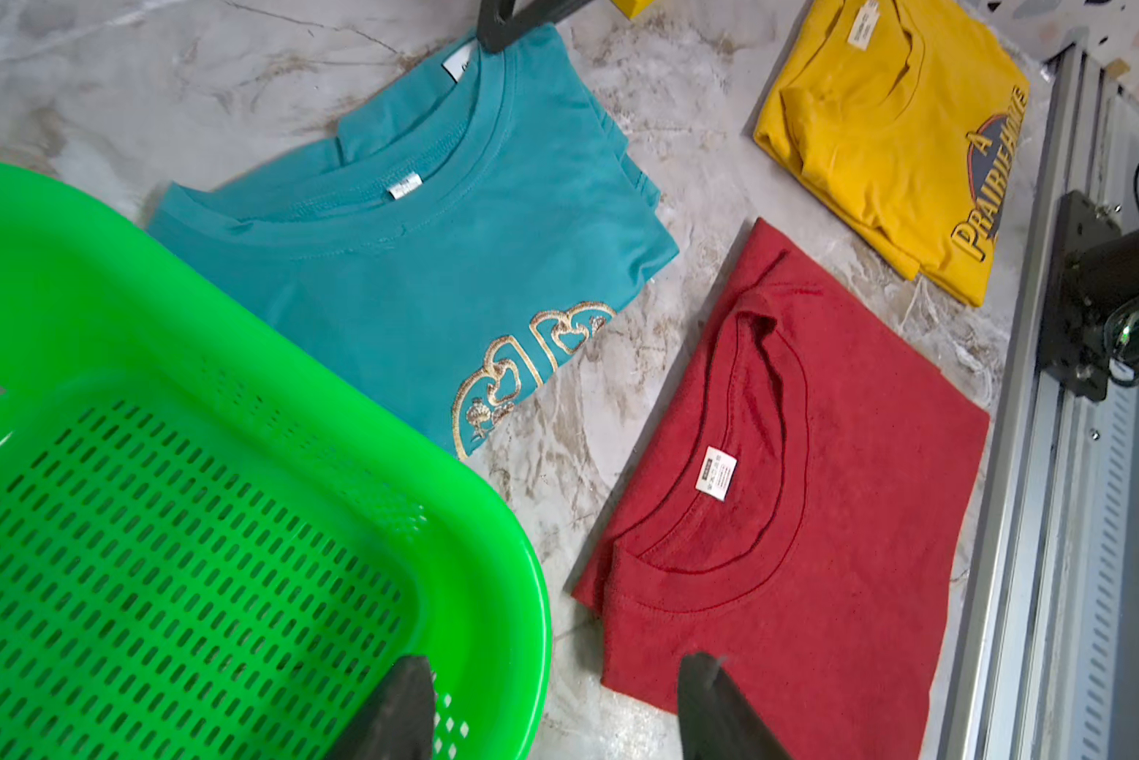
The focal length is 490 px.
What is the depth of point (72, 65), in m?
0.250
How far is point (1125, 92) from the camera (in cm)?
55.5
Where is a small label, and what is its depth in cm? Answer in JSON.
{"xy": [719, 467], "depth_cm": 29.0}
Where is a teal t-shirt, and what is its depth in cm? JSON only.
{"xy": [441, 244], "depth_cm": 27.0}
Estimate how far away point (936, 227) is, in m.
0.395
